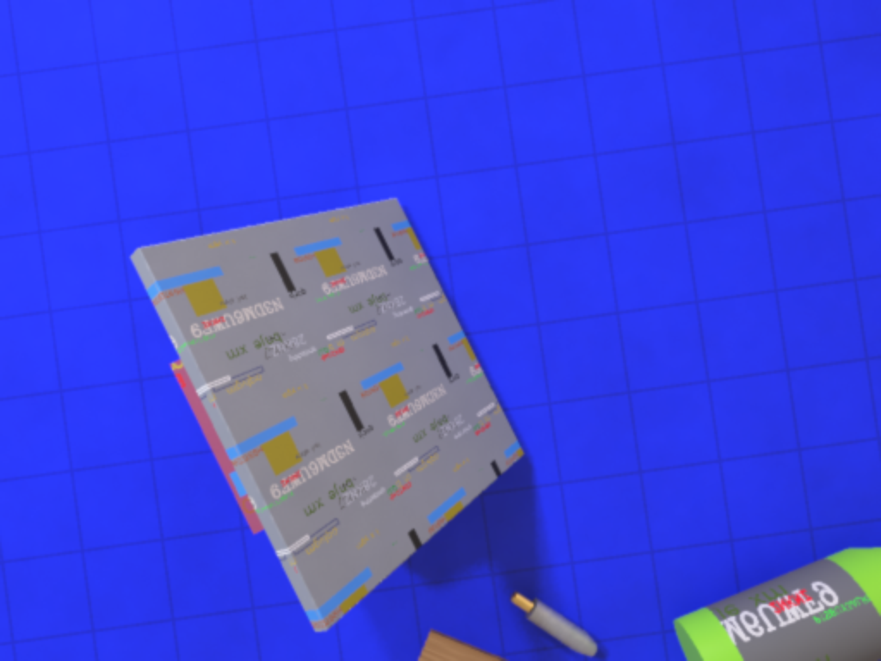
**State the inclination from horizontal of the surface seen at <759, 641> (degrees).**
36 degrees

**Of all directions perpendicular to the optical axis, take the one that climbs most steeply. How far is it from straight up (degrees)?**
89 degrees

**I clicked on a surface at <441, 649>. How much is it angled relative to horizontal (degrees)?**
0 degrees

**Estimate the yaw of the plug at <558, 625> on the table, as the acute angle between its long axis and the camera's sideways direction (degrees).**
34 degrees

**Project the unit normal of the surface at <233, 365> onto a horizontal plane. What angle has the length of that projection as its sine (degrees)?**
49 degrees

